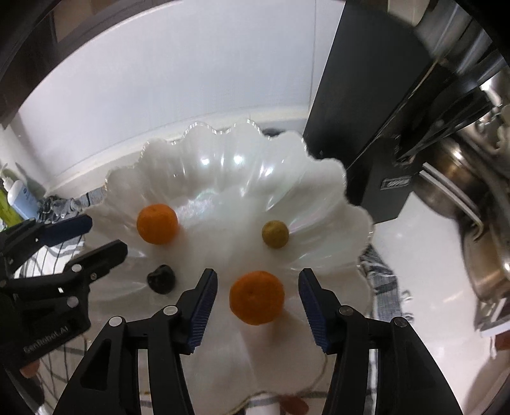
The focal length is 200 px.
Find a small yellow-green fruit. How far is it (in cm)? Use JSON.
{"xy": [275, 234], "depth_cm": 18.3}
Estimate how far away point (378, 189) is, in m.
0.164
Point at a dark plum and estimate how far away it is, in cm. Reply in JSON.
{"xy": [161, 279], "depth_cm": 16.3}
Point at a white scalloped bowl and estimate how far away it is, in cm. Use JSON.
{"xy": [223, 153], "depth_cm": 22.9}
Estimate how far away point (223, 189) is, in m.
0.235
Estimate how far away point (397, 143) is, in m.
0.124
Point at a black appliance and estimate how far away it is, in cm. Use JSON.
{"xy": [376, 111], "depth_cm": 10.8}
